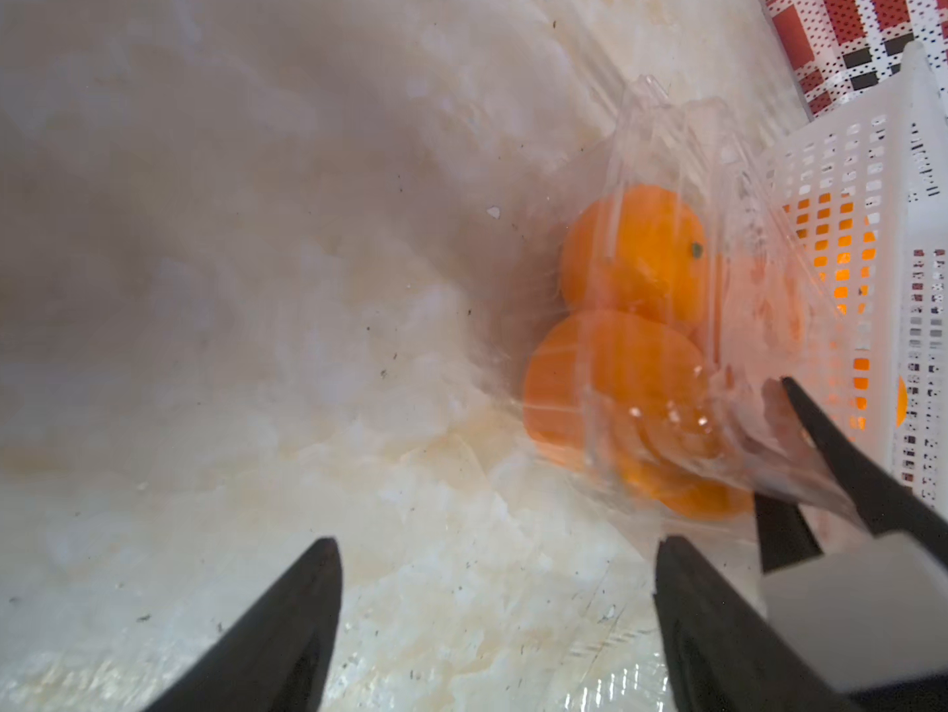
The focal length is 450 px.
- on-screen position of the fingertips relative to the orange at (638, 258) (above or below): below
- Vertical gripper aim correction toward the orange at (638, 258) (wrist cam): up
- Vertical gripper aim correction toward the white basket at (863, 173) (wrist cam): up
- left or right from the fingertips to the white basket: right
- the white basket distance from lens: 283 mm
